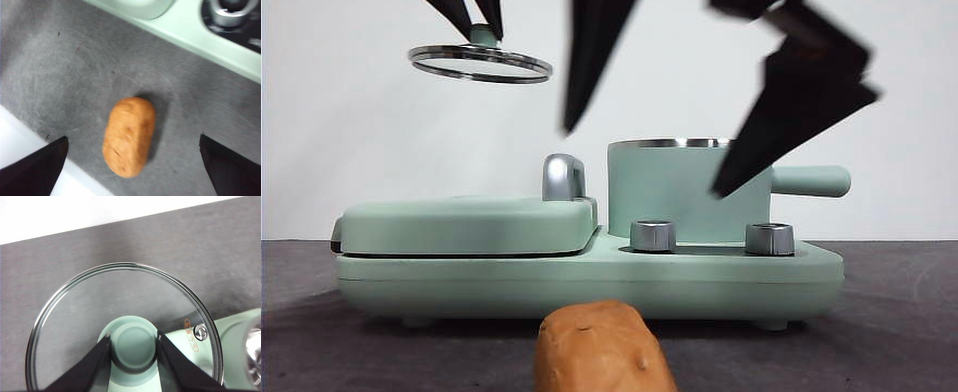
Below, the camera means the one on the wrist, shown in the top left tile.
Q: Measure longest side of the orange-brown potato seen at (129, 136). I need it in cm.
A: Looks like 8.8 cm.
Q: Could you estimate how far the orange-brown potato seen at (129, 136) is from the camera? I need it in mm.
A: Roughly 191 mm.
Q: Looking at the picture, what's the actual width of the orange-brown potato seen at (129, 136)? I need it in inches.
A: Best guess: 2.1 in.
